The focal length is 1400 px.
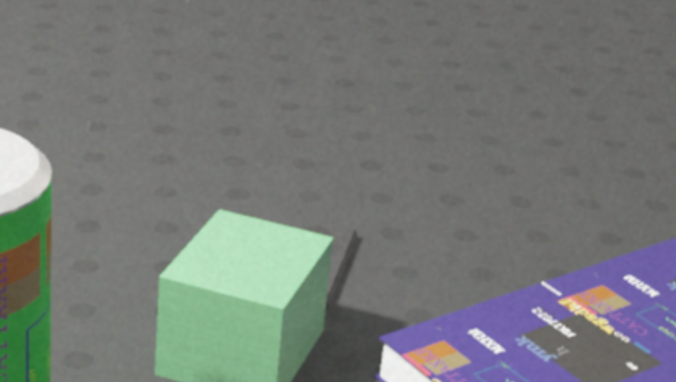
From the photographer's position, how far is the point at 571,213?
2.376 ft

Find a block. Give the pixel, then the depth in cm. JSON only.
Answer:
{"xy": [242, 307], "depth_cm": 53.6}

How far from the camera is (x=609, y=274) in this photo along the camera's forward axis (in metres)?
0.631

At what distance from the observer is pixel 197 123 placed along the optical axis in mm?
778

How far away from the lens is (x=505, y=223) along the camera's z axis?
0.708 meters

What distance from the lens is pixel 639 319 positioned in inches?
23.59

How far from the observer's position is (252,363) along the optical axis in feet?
1.790

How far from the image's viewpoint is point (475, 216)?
2.332 ft

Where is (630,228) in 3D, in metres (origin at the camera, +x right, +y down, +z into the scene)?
(0.149, 0.019, 0.716)

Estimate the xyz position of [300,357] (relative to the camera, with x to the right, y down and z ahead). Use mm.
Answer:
(-15, 68, 576)

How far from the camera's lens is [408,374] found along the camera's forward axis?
0.560 m
